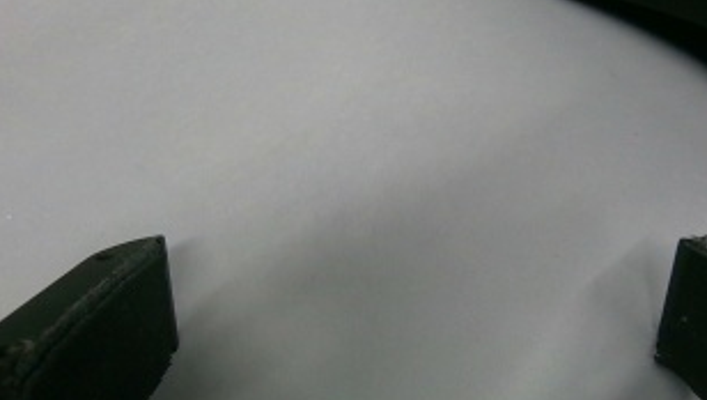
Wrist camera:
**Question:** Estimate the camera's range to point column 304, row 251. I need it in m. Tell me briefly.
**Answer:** From where the picture was taken, point column 304, row 251 is about 0.12 m away.

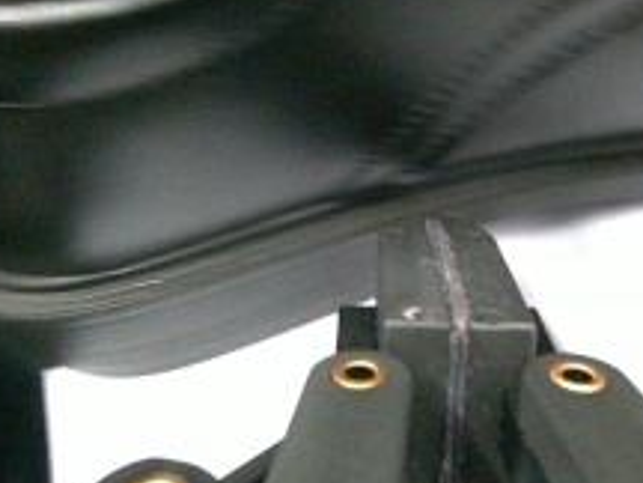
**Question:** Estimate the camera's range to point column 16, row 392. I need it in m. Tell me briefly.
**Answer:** From where the picture was taken, point column 16, row 392 is about 0.27 m away.

